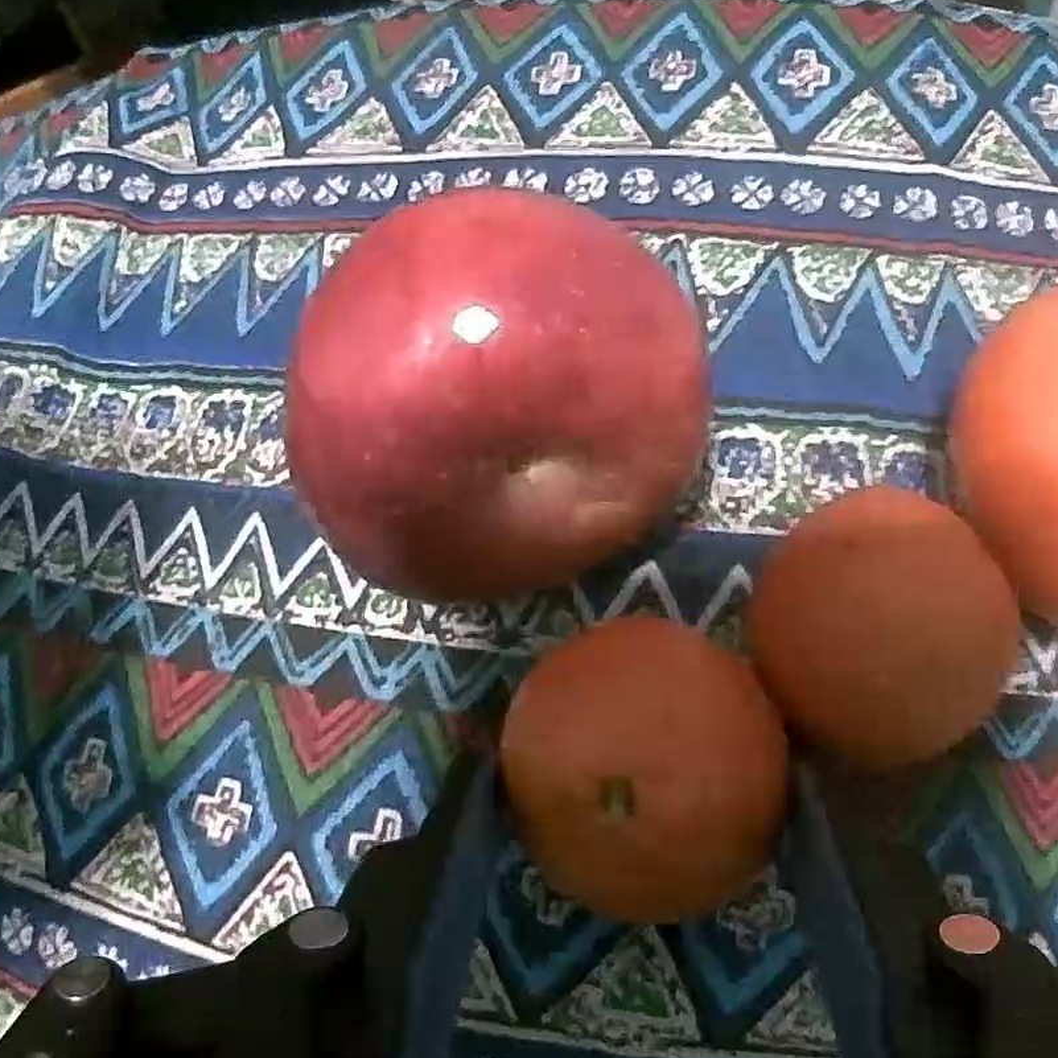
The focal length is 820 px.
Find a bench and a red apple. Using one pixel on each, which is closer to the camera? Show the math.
Bench: pixel (945, 118), depth ≈ 18.6 cm
Red apple: pixel (495, 388), depth ≈ 11.1 cm
Compare the depths: 11.1 < 18.6
Closer to the camera: red apple
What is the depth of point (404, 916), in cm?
7.9
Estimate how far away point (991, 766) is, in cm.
14.4
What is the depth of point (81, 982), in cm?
6.1
